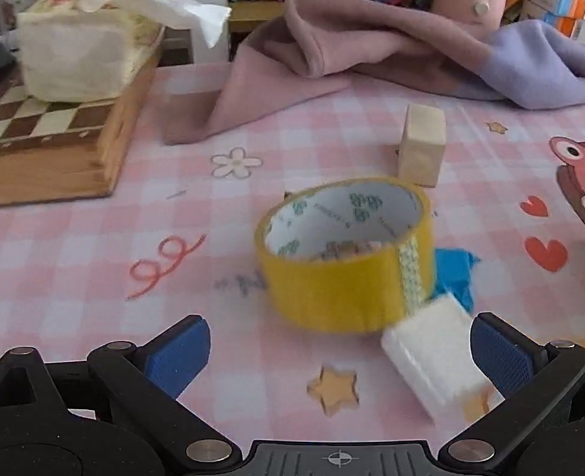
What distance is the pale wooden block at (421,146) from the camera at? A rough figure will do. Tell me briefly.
Maybe 29 centimeters.
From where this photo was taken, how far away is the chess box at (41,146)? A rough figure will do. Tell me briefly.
27 centimeters from the camera.
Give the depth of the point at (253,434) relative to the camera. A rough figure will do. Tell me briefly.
Close to 20 centimeters.
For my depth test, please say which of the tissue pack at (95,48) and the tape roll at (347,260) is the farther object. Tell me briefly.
The tissue pack, it's more distant.
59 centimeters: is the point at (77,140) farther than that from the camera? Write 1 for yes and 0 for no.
0
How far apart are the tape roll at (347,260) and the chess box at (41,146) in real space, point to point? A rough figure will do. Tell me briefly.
They're about 23 centimeters apart.
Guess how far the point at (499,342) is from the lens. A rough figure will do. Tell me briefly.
11 centimeters from the camera.
